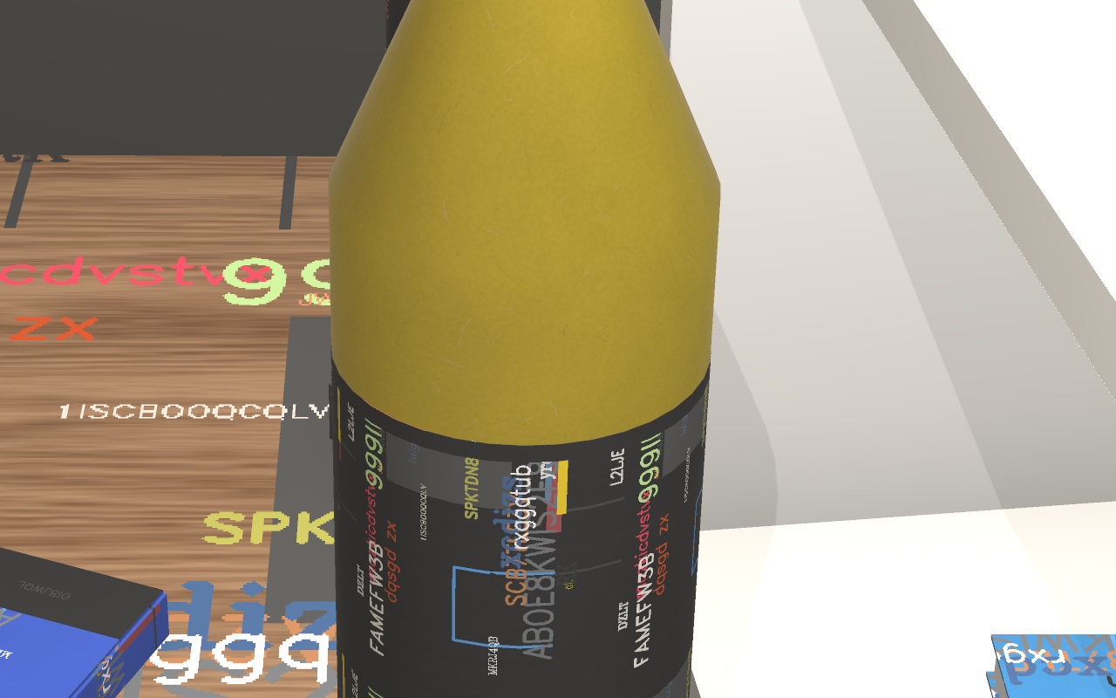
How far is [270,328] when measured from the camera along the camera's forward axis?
84.5cm

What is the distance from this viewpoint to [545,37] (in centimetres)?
49.1

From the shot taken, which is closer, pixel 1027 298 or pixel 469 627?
pixel 469 627

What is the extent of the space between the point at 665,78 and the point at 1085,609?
25.7 cm

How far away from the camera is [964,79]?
1.414ft

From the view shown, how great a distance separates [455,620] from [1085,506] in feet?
0.88

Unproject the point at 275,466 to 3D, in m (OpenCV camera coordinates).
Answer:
(-0.080, 0.033, 0.779)

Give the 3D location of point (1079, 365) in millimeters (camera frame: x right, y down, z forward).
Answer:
(138, 4, 726)

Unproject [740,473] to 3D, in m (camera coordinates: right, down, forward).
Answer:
(0.048, 0.033, 0.726)

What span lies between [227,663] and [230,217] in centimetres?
24.2

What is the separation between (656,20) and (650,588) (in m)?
0.60

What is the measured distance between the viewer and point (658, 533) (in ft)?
1.77

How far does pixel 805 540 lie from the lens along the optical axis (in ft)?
2.40

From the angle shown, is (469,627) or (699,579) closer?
(469,627)

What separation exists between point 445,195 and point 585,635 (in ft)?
0.32

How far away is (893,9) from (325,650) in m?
0.30

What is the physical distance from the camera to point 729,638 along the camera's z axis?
0.69 meters

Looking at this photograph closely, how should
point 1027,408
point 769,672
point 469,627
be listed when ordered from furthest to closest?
point 1027,408, point 769,672, point 469,627

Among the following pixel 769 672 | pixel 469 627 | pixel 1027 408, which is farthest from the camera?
pixel 1027 408

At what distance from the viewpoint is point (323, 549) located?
2.442 feet

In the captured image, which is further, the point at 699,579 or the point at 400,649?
the point at 699,579

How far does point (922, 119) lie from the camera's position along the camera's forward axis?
26.77 inches

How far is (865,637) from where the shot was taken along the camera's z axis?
2.280 feet
